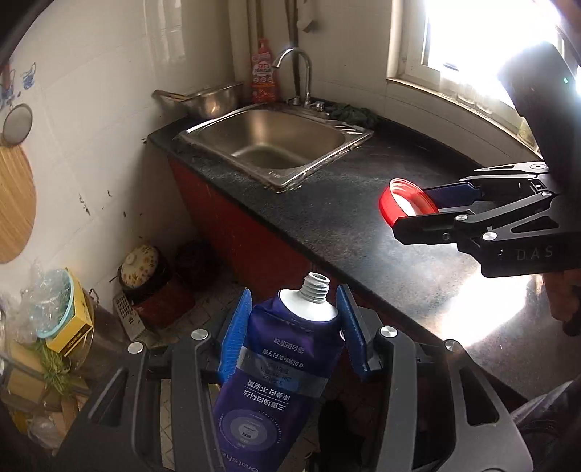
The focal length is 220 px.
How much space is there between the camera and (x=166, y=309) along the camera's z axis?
2.968 ft

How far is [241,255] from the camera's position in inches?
29.61

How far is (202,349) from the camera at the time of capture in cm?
7.0

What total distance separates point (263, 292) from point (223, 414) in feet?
2.555

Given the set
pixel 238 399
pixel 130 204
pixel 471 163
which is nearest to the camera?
pixel 238 399

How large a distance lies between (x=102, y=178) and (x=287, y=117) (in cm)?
75.5

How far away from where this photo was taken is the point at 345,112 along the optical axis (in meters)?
0.597

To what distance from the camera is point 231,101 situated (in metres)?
0.682

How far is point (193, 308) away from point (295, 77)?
1166 millimetres

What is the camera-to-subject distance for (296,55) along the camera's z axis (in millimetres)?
617

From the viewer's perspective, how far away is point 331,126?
614mm

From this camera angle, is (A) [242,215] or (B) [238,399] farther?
(A) [242,215]

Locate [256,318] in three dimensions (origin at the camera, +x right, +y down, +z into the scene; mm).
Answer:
(-17, 42, 107)

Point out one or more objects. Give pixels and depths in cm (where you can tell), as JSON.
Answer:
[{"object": "red lid", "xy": [403, 200]}, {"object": "steel sink", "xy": [269, 143], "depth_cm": 82.0}, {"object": "purple toothpaste tube", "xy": [280, 363], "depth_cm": 9.3}, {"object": "tap", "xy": [309, 74], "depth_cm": 57.1}]

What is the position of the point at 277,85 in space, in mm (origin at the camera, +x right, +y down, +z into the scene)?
(-52, -601, 744)

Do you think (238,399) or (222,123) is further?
(222,123)

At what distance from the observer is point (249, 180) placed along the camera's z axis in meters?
0.434

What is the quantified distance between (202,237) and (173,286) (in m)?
0.327
